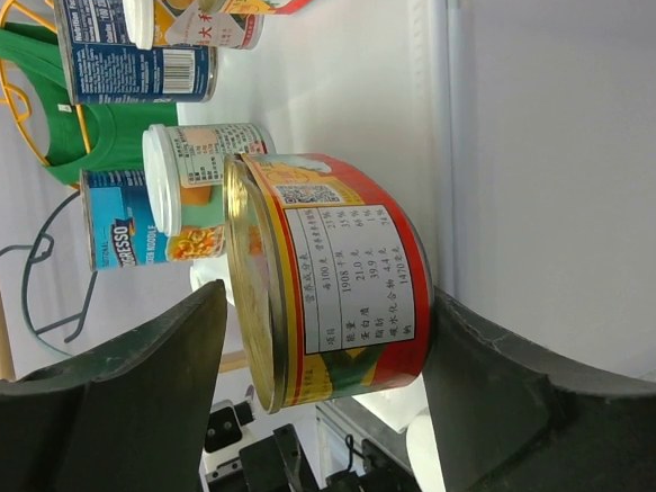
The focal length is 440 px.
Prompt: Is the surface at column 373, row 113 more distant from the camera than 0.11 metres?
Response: Yep.

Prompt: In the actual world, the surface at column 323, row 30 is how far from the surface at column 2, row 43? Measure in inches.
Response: I get 20.9 inches.

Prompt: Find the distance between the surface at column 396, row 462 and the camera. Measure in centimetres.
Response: Its depth is about 75.4 centimetres.

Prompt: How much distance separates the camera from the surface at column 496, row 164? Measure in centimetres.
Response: It's roughly 14.2 centimetres from the lens.

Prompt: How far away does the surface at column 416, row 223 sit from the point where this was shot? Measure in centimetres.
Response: Close to 15.1 centimetres.

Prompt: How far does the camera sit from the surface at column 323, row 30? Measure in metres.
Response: Its depth is about 0.197 metres.

